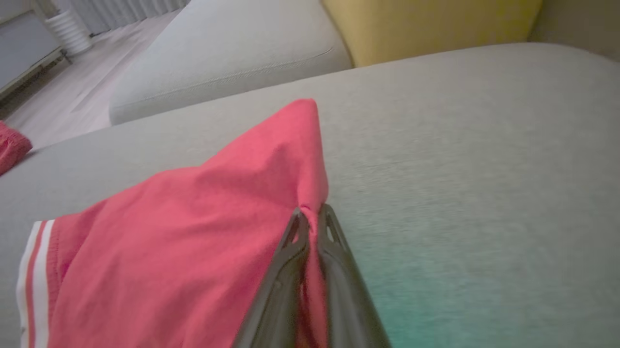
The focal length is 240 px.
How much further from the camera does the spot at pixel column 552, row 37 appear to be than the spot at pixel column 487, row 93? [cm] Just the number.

14.6

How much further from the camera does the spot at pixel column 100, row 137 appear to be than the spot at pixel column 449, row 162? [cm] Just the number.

14.4

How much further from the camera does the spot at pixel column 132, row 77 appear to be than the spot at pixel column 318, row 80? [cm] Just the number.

21.5

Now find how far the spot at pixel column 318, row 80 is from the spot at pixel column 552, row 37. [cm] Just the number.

42.5

